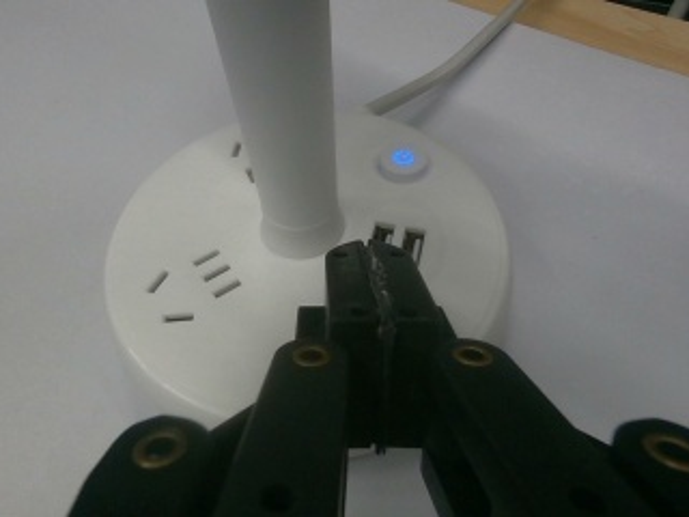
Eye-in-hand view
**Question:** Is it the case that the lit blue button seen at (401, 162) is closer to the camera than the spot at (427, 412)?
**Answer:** No

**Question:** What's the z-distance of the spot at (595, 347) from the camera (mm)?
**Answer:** 144 millimeters

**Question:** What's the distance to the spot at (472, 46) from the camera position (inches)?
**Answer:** 9.4 inches

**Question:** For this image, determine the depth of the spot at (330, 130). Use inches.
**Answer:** 4.2 inches

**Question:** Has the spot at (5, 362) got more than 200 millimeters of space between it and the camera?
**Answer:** No

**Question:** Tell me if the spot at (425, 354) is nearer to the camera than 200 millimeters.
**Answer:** Yes

